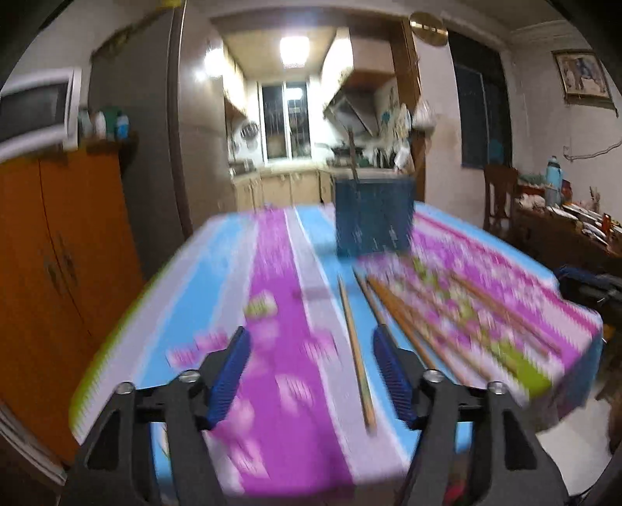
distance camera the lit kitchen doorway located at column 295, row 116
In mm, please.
Around 3210 millimetres
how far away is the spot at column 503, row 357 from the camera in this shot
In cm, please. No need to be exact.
Around 18 centimetres
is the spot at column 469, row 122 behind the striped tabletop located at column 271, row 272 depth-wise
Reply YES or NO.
YES
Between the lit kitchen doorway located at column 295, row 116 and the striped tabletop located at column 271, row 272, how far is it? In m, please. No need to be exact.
Around 3.66 metres
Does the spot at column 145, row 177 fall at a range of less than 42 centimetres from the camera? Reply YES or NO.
NO
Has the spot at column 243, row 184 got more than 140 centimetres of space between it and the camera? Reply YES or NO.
YES
